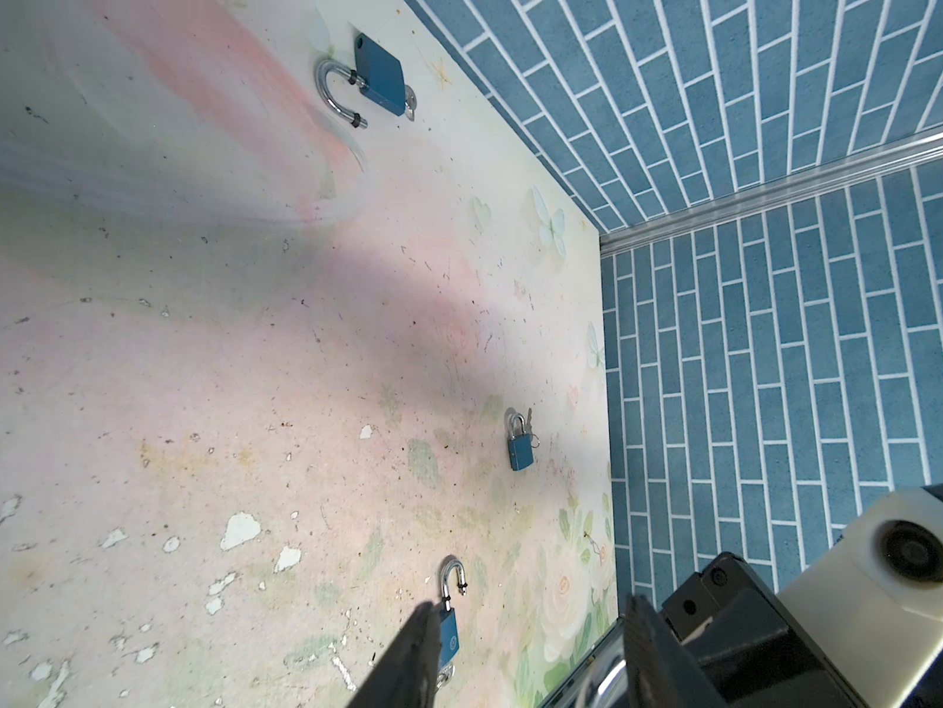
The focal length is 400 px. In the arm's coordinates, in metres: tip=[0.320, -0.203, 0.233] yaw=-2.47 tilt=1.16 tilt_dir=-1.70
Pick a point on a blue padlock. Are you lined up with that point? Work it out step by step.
Blue padlock: pixel (381, 77)
Going straight down, the gripper lands at: (154, 548)
Offset right in the image ≈ 0.087 m
Offset up in the image ≈ 0.349 m
Image right, in the arm's axes = (cos(yaw), sin(yaw)) = (cos(-2.47), sin(-2.47)) = (-0.783, -0.622)
Image up, in the arm's axes = (-sin(yaw), cos(yaw)) = (0.622, -0.783)
Move = offset right * image right + offset up * image up = 0.087 * (-0.783, -0.622) + 0.349 * (0.622, -0.783) = (0.149, -0.327) m
New position = tip + move = (0.320, -0.203) + (0.149, -0.327) = (0.469, -0.530) m
Length of the move = sqrt(0.149^2 + (-0.327)^2) = 0.359 m
Lined up (within 0.02 m)? 0.359 >= 0.02, so no
